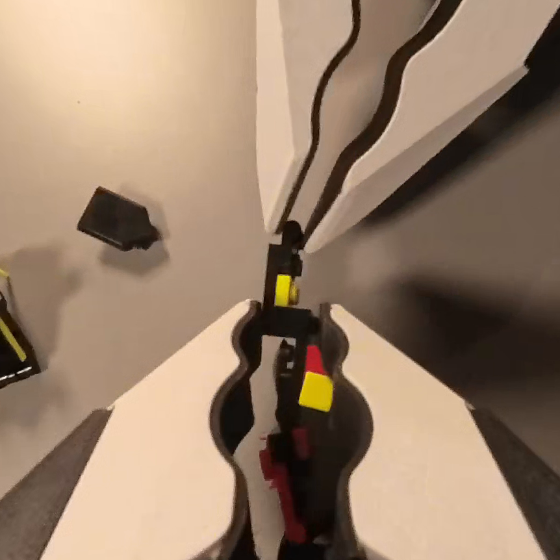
[request] How far apart, point to point, are pixel column 446, row 5 and pixel column 114, row 540? [inches] Round it. Answer in JSON.
[reply] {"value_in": 5}
[request] What's the spatial distance between pixel column 247, row 266 and pixel column 402, row 20? [inches] Round it. Answer in JSON.
[reply] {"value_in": 4}
[request] Now find how far pixel column 13, row 308 is from pixel column 318, row 186. [inches] Round it. Answer in JSON.
[reply] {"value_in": 4}
[request] Say the depth of pixel column 116, row 469. [inches] Round it. Answer in JSON.
[reply] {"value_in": 3}
